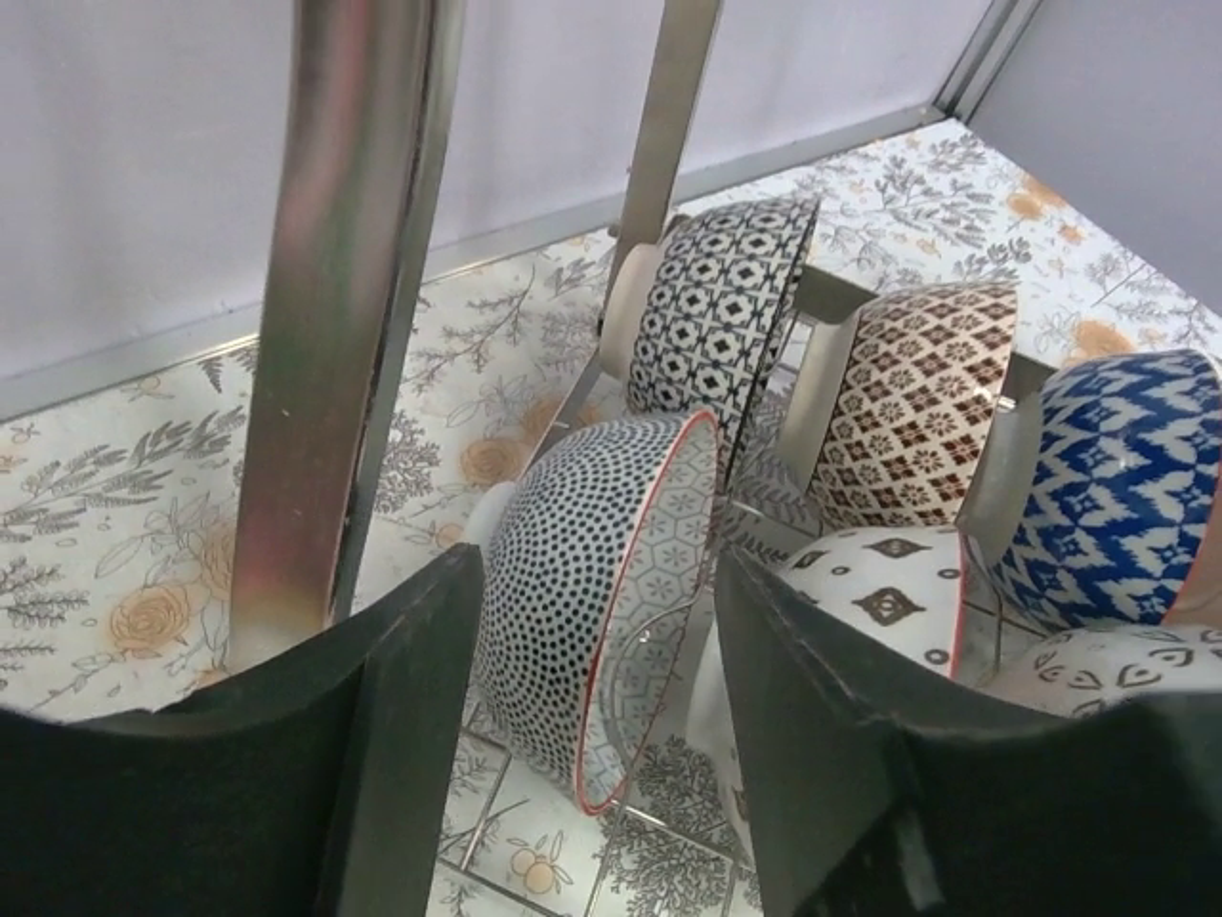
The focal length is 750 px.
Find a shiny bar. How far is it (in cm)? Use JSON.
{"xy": [375, 62], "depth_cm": 8.8}
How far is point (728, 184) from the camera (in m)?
0.51
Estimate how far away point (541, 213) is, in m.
0.45
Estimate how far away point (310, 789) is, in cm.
6.7
